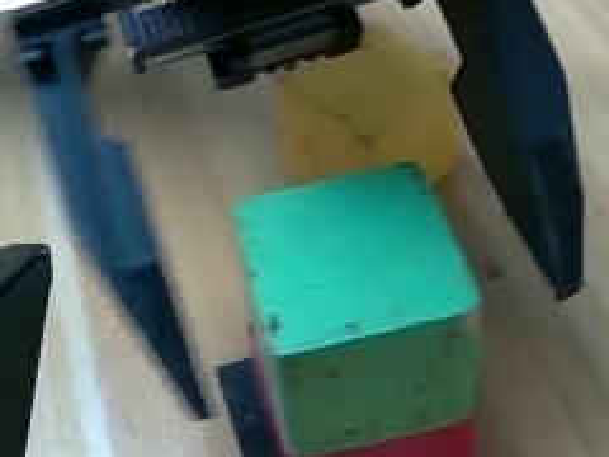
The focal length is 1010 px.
Find a green block. Give the pixel, then the depth in mm. <353, 288>, 193 mm
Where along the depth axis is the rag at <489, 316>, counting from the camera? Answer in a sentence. I don't see a rag.
